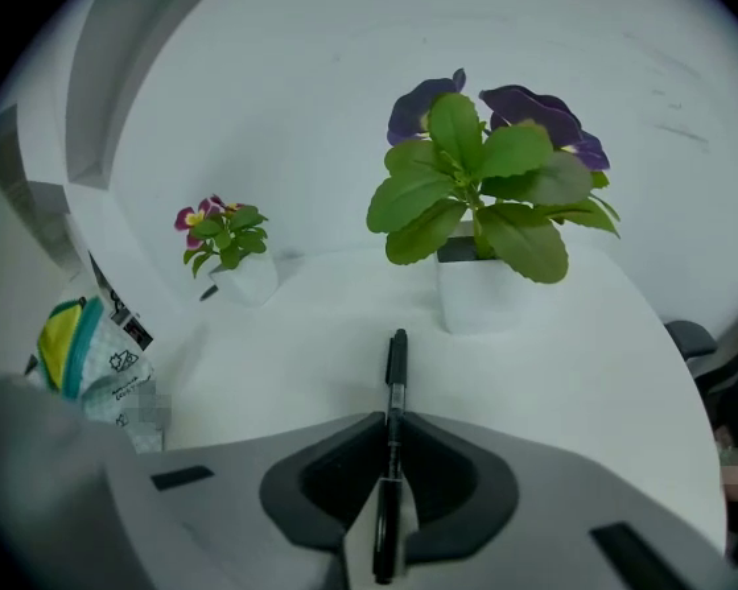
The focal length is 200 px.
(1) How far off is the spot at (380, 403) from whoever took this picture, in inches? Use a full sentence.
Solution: The spot at (380, 403) has a depth from the camera of 4.8 inches.
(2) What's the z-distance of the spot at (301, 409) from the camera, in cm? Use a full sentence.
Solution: The spot at (301, 409) lies at roughly 13.3 centimetres from the camera.
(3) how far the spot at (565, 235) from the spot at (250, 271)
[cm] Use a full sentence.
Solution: The 3D distance between the spot at (565, 235) and the spot at (250, 271) comes to 42.8 centimetres.
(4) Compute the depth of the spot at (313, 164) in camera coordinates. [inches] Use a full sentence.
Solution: Relative to the camera, the spot at (313, 164) sits at a depth of 10.4 inches.
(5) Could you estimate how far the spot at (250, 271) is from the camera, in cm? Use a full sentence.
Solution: The spot at (250, 271) sits 23.8 centimetres from the camera.
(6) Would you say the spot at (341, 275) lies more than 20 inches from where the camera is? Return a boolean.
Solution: false
